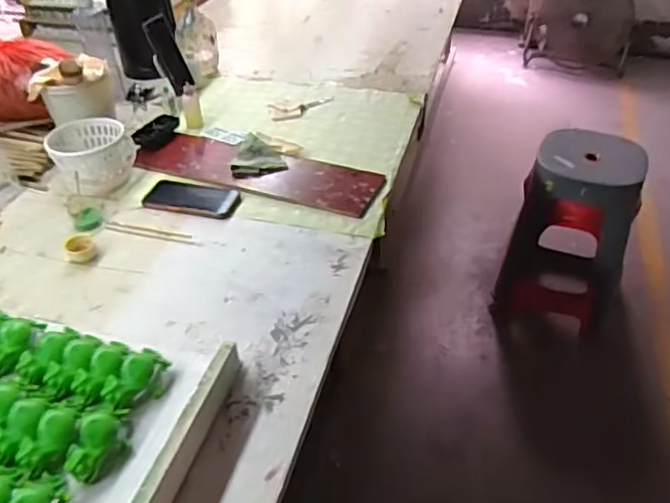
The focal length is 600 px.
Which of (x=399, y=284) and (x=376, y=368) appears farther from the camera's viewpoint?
(x=399, y=284)

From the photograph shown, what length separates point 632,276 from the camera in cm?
192.3

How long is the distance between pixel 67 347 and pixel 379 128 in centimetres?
75.8

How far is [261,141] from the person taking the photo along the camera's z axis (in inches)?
46.24

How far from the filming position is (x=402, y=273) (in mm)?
2230

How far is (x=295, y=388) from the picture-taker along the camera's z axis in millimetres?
748

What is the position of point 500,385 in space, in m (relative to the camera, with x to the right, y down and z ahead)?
(0.474, 0.384, 1.717)

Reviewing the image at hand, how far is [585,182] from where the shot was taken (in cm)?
163.4

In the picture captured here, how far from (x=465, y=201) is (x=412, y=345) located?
31.48 inches

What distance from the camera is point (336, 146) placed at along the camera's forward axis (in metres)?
1.180

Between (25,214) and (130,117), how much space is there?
374 millimetres

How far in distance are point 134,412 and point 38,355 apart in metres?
0.145

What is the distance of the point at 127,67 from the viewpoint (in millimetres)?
1497

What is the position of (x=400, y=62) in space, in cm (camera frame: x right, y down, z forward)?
(16.4, -47.5, 151.4)

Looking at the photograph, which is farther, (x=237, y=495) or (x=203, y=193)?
(x=203, y=193)

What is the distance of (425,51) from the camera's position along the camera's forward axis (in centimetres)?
156.6

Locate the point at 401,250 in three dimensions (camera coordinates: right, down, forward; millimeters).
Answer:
(257, -2, 2324)

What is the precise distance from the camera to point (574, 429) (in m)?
1.651

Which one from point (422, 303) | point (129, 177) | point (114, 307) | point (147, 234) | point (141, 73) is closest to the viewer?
point (114, 307)

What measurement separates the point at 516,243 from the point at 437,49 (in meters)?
0.649

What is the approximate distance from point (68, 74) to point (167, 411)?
27.30 inches

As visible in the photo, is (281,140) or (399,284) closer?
(281,140)

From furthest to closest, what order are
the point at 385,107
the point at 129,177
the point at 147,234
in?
the point at 385,107, the point at 129,177, the point at 147,234
